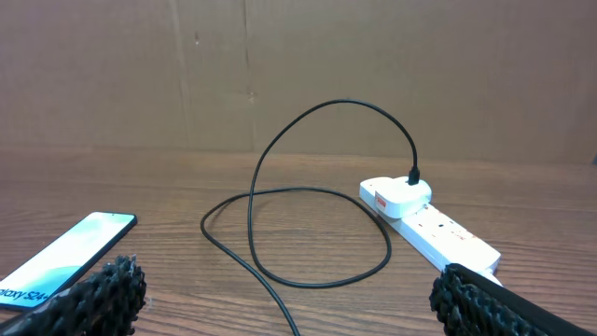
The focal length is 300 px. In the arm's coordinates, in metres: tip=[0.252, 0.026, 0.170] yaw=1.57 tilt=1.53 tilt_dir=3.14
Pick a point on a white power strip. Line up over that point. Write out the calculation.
White power strip: pixel (449, 245)
Where the gripper would land: below the picture
Offset right in the picture ≈ 0.169 m
Offset up in the picture ≈ 0.193 m
Picture right, in the arm's axes = (cos(yaw), sin(yaw)) = (cos(1.57), sin(1.57)) = (0.001, 1.000)
Picture up, in the arm's axes = (-sin(yaw), cos(yaw)) = (-1.000, 0.001)
Move = offset right × picture right + offset up × picture up = 0.169 × (0.001, 1.000) + 0.193 × (-1.000, 0.001) = (-0.193, 0.169) m
Target = tip + move = (0.252, 0.026) + (-0.193, 0.169) = (0.059, 0.195) m
Length of the move = √((-0.193)² + 0.169²) = 0.257 m
Already lined up (within 0.02 m)? 0.257 ≥ 0.02, so no
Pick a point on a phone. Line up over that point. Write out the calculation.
Phone: pixel (59, 265)
Where the gripper would land: below the picture
Offset right in the picture ≈ -0.273 m
Offset up in the picture ≈ 0.186 m
Picture right, in the arm's axes = (cos(yaw), sin(yaw)) = (cos(1.57), sin(1.57)) = (0.001, 1.000)
Picture up, in the arm's axes = (-sin(yaw), cos(yaw)) = (-1.000, 0.001)
Move = offset right × picture right + offset up × picture up = -0.273 × (0.001, 1.000) + 0.186 × (-1.000, 0.001) = (-0.186, -0.273) m
Target = tip + move = (0.252, 0.026) + (-0.186, -0.273) = (0.066, -0.247) m
Length of the move = √((-0.186)² + (-0.273)²) = 0.330 m
Already lined up (within 0.02 m)? 0.330 ≥ 0.02, so no
